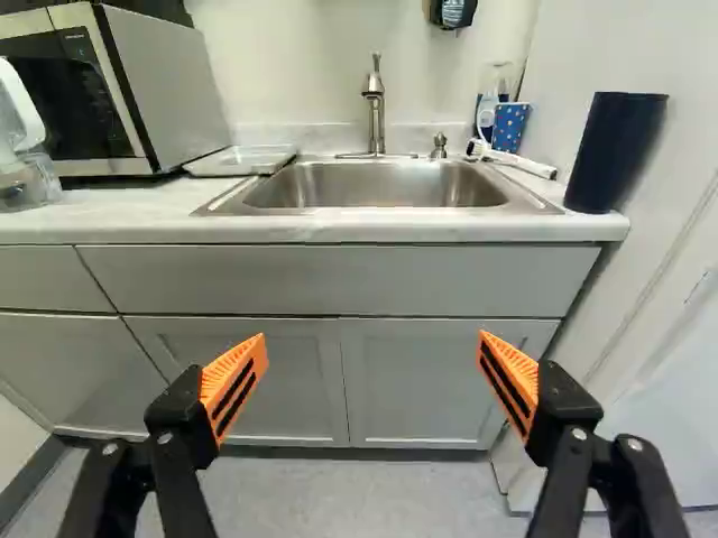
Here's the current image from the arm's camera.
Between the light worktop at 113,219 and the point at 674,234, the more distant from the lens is the light worktop at 113,219.
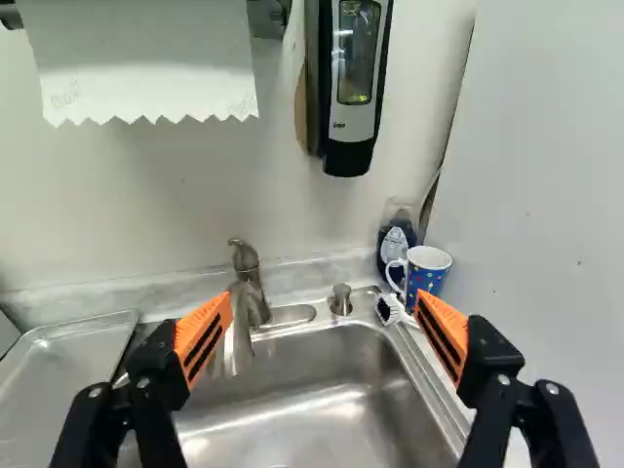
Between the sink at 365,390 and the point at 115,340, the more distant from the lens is the sink at 365,390.
